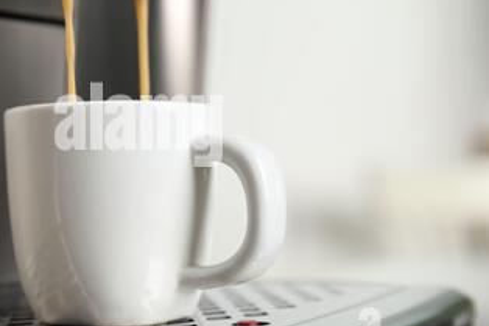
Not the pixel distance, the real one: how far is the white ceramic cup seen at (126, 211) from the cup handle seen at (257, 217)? approx 51mm
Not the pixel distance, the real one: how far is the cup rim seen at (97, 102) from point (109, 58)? approx 159mm
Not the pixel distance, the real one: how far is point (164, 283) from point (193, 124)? approx 64mm
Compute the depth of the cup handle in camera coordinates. The cup handle sits about 546mm away.
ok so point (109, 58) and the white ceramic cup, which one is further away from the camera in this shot I'd go with point (109, 58).
